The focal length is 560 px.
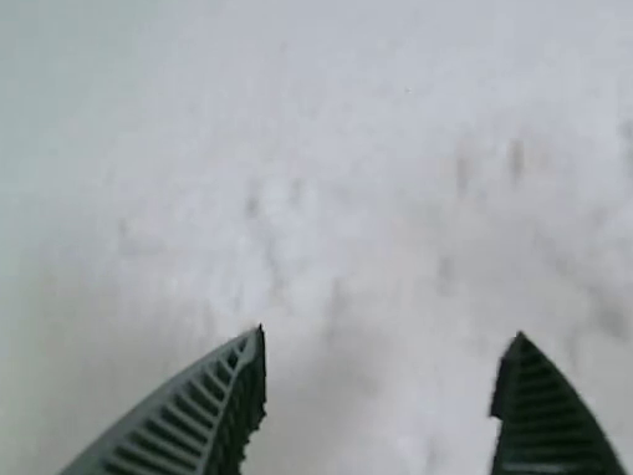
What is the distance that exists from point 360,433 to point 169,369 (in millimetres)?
64

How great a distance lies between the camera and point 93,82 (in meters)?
0.248

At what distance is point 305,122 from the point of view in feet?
0.719

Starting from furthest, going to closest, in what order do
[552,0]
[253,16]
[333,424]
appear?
1. [253,16]
2. [552,0]
3. [333,424]

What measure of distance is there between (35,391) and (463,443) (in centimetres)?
13.6

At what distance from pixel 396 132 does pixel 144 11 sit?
0.461ft

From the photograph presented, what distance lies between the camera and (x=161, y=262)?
0.199 m

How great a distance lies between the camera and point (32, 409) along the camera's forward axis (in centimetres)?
18.1

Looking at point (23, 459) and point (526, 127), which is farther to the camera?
point (526, 127)

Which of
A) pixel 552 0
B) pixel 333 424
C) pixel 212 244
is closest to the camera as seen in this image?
pixel 333 424

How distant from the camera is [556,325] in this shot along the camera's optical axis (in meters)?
0.169

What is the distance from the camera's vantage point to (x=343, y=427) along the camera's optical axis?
6.47 inches

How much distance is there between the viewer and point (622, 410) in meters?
0.156

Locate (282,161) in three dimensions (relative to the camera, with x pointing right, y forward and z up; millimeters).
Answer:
(-13, 212, 29)

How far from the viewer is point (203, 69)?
0.790 ft

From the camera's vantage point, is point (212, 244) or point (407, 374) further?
point (212, 244)

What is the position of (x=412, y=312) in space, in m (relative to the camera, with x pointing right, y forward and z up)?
(0.030, 0.177, -0.024)

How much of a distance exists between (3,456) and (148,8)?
7.91 inches

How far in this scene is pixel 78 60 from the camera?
0.256m

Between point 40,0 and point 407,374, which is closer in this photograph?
point 407,374

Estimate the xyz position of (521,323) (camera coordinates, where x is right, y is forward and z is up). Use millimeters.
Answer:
(61, 171, -26)

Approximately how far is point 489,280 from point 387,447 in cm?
6.0

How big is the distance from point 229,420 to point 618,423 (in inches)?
4.45
